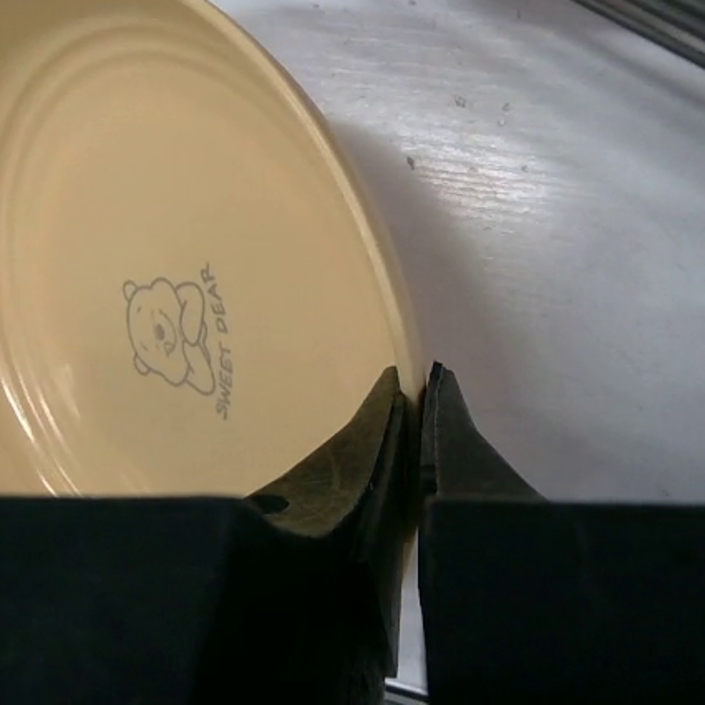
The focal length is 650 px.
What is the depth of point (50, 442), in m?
0.220
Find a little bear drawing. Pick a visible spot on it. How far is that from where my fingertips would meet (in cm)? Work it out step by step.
Where the fingertips would meet: pixel (419, 388), depth ≈ 14.9 cm
Little bear drawing: pixel (166, 314), depth ≈ 18.8 cm
Forward = object depth − fingertip depth = 18.8 − 14.9 = 3.9 cm
Right of the fingertips ≈ -7.5 cm
Down from the fingertips ≈ -1.6 cm
Distance = √(forward² + right² + down²) = √(3.9² + (-7.5)² + (-1.6)²) = 8.6 cm
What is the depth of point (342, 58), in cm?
20.8
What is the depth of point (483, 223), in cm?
19.9
